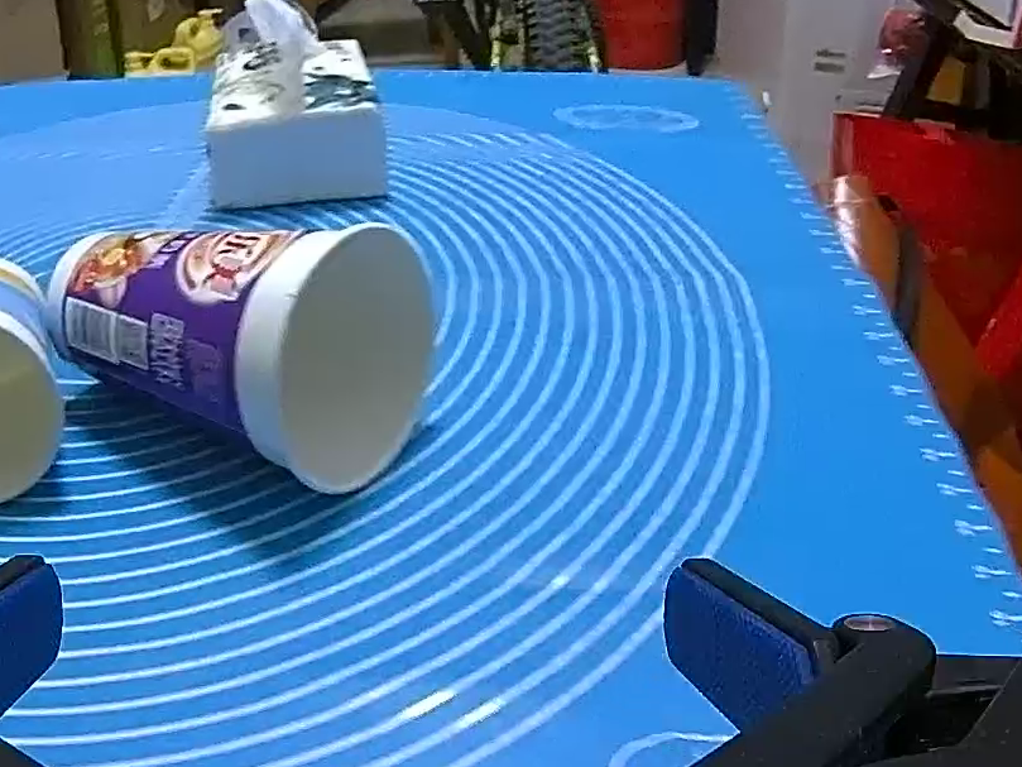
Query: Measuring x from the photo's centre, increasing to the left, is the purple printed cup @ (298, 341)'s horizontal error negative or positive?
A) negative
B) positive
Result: B
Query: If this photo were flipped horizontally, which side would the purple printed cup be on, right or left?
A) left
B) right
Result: B
